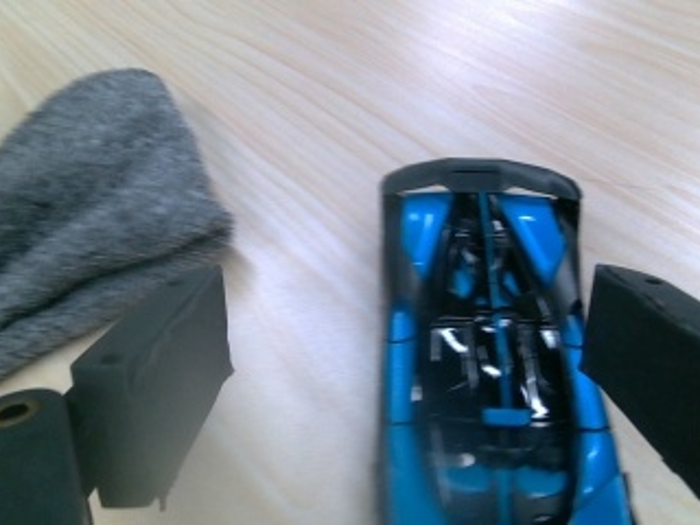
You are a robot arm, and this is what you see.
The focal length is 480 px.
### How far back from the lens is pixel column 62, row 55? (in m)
Maybe 0.254m.

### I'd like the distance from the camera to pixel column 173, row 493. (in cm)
It's about 14.3cm away.

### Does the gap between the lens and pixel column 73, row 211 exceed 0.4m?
No

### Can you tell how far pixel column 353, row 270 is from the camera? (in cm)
Maybe 18.1cm.

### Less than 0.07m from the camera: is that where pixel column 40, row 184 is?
No

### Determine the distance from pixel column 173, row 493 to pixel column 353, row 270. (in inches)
That's roughly 3.7in.

